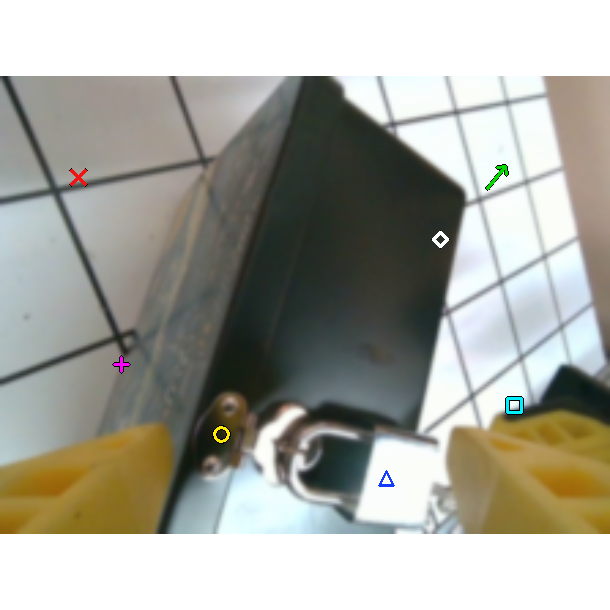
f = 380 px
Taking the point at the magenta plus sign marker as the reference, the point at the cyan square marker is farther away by 20.4cm.
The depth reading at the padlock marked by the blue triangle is 11.5cm.
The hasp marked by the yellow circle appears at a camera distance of 10.2cm.
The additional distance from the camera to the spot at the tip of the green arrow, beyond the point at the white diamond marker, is 31.1cm.
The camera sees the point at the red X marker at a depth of 24.1cm.
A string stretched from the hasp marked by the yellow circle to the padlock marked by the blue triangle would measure 5.3cm.
